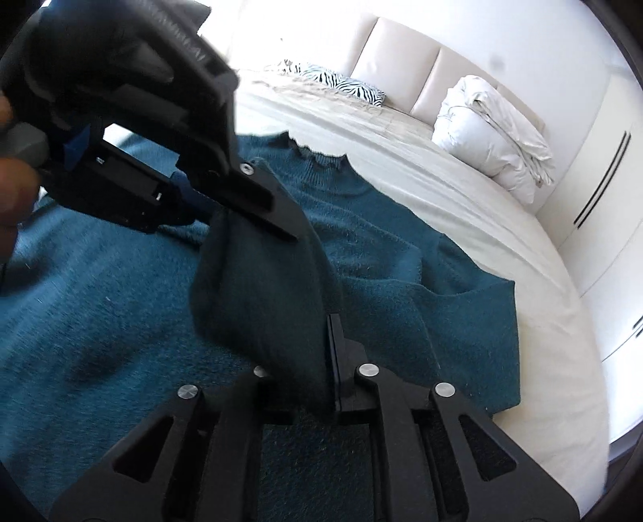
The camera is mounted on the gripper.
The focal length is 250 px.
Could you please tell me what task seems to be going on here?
Folding or arranging a garment.
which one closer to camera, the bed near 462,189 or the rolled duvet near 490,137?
the bed
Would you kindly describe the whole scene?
A dark teal sweater is spread out on a bed with a cream sheet, and black grippers are in the foreground, with part of the fabric raised between them. Behind it are a padded beige headboard, a black-and-white patterned pillow and a bundle of white bedding. White cabinets with dark handles stand on the right.
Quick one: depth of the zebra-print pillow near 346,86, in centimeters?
about 105.5 cm
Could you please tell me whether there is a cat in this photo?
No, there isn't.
